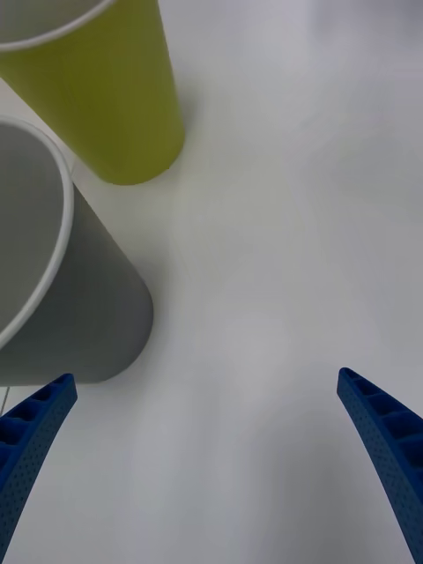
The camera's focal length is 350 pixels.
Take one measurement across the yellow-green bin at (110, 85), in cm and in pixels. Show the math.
Physical span ≈ 18.2 cm
Edges: (16, 92), (175, 92)
Span in the image = 175 - 16 = 159 px
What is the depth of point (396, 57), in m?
0.480
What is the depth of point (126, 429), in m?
0.385
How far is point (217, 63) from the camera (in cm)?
54.4
